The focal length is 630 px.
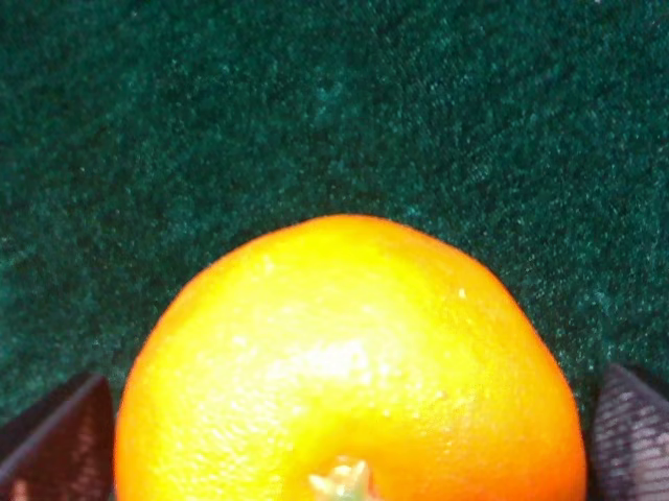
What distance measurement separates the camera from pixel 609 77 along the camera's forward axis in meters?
0.132

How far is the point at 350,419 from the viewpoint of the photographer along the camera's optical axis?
8.2 cm

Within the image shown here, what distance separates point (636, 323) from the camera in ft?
0.435

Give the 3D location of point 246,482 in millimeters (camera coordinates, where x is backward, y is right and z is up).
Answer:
(-82, -11, -30)

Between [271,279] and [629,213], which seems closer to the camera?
[271,279]

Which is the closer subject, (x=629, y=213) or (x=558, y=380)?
(x=558, y=380)

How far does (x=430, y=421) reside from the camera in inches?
3.23

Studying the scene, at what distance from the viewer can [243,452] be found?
82mm

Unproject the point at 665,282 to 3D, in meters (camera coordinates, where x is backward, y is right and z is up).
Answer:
(-0.132, 0.069, -0.006)

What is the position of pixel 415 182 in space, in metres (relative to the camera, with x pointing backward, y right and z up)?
(-0.135, 0.018, 0.016)

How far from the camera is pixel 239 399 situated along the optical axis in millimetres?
84

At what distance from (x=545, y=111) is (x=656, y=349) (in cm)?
5.5

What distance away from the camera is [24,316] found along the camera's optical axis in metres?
0.142

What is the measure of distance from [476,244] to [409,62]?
0.136ft

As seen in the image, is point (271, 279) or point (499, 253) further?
point (499, 253)

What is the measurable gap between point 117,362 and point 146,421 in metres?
0.055

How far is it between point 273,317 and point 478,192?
0.213 ft

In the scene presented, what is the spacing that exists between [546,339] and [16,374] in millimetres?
116

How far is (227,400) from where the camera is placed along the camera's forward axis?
8.4 cm

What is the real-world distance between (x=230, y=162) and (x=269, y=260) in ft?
0.163

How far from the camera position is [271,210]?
138 millimetres
